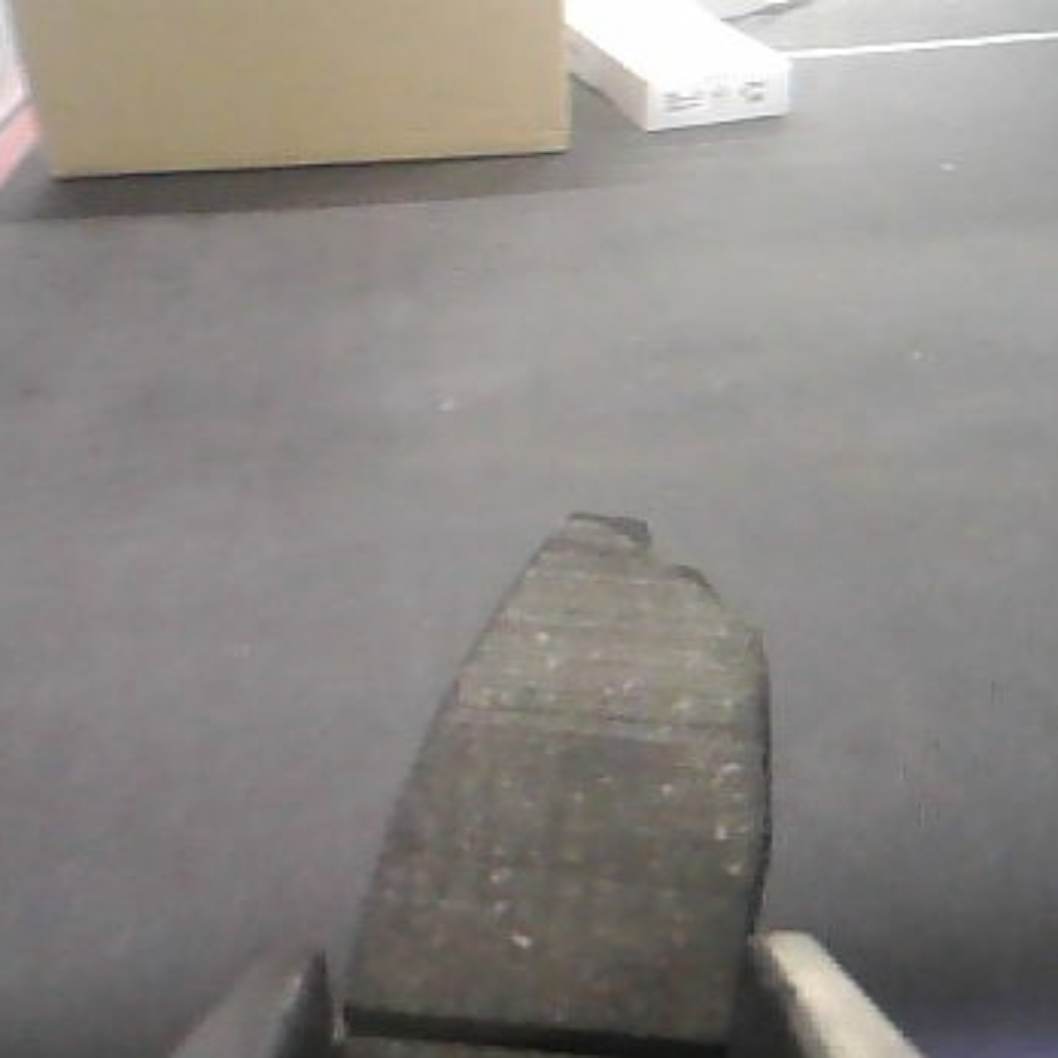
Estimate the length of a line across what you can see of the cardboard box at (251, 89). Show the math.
True size ≈ 43.6 cm
Edge pixels: (31, 89), (567, 89)
Size in pixels = 567 - 31 = 536 px
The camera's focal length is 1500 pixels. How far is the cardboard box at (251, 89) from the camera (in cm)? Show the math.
Depth = focal length × true size / size in pixels = 1500 × 43.6 / 536 = 122.0 cm
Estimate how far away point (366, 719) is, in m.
0.577
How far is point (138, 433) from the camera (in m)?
0.822
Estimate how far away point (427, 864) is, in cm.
12.6
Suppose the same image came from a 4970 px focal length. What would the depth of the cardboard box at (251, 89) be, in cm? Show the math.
Depth = focal length × true size / size in pixels = 4970 × 43.6 / 536 = 404.3 cm
